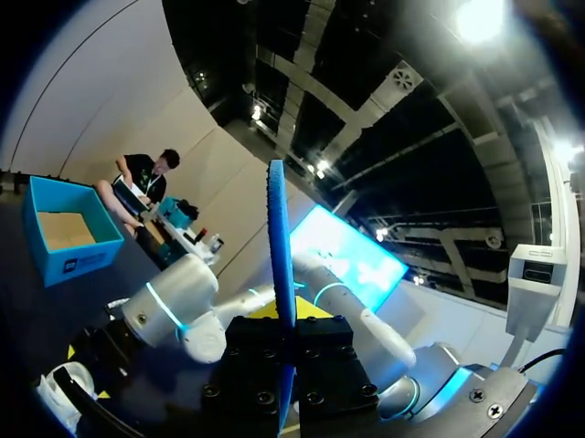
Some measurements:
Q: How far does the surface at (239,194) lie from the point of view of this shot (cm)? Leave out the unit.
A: 223.6
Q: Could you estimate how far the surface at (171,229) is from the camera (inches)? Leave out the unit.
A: 60.5
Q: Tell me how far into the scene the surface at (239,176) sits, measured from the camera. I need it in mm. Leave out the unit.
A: 2287
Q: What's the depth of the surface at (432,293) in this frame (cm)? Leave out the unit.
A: 210.3
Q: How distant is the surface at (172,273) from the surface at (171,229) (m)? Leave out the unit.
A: 1.543
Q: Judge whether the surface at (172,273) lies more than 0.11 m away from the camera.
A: Yes.
